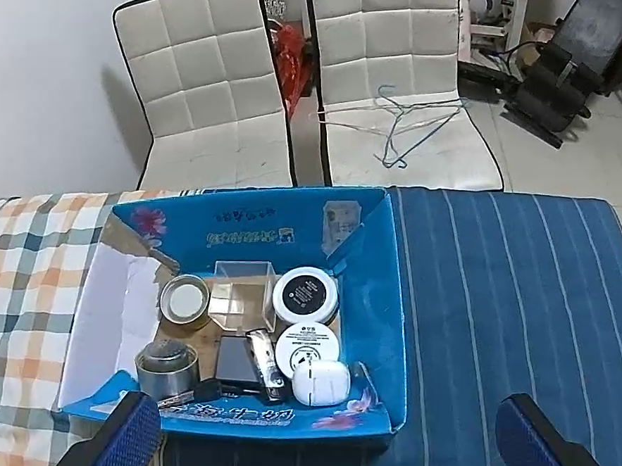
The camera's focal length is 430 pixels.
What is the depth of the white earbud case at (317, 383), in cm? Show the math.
True size ≈ 5.6 cm
Opposite edges: (291, 383), (351, 383)
Size in pixels = 351 - 291 = 60 px
Distance = focal length × true size / size in pixels = 430 × 5.6 / 60 = 40.1 cm
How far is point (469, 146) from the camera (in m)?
1.01
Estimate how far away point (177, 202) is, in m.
0.47
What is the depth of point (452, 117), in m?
1.07
